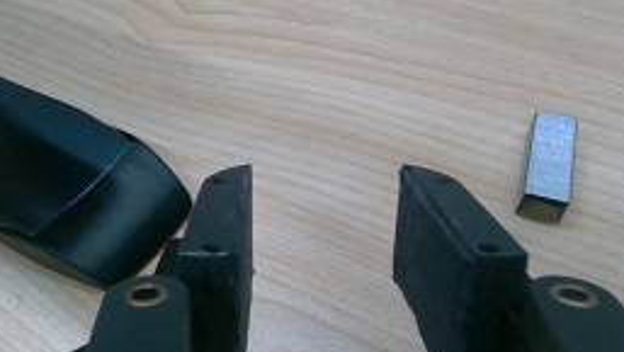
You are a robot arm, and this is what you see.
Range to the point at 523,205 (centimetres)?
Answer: Approx. 15.9 centimetres
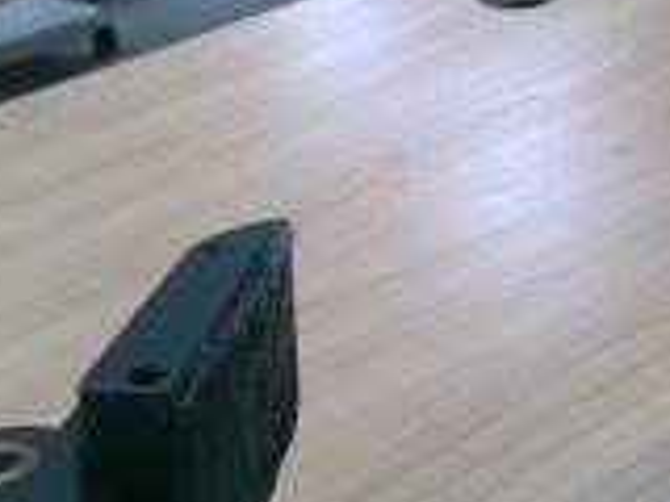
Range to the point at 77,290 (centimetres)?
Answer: Approx. 37.2 centimetres
